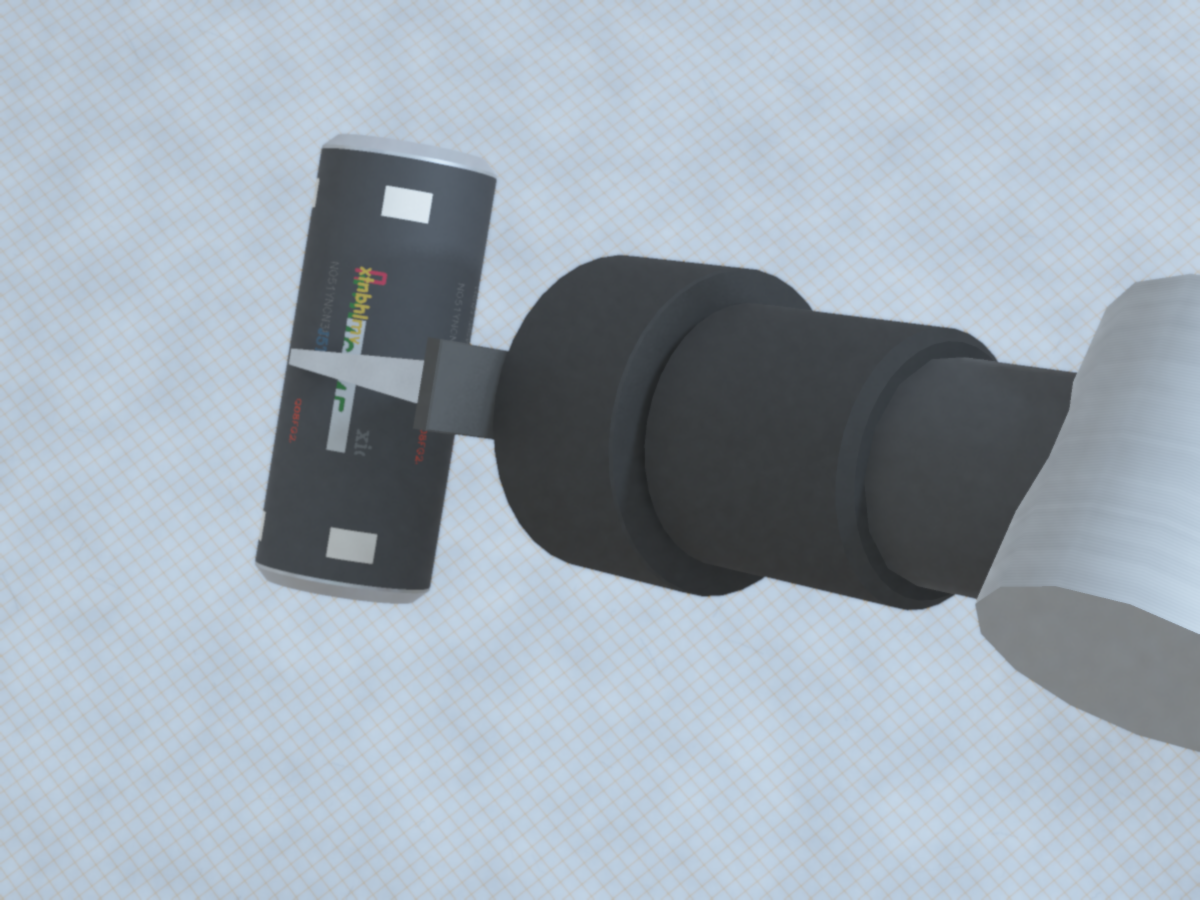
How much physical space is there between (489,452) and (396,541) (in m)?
1.02

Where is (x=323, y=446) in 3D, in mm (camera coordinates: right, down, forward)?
(-80, -1, 691)

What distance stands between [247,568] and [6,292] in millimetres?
291

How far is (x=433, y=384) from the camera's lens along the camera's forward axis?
59.7cm

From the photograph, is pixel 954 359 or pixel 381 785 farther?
pixel 381 785

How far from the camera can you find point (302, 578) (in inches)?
27.24

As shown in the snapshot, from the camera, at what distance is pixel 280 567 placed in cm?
69.6

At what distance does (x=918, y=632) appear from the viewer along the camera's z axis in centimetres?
165.4

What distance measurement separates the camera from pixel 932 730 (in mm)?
1627

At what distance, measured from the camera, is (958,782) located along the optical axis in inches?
63.49

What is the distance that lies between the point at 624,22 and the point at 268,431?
0.43 m

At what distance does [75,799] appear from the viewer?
5.321 feet

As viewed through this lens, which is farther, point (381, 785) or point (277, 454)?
point (381, 785)

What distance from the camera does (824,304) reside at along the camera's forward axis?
1.75 metres

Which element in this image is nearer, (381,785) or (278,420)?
(278,420)

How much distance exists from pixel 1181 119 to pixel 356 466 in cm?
125.5

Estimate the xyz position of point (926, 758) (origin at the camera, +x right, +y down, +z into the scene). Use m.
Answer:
(0.221, 0.209, 1.620)
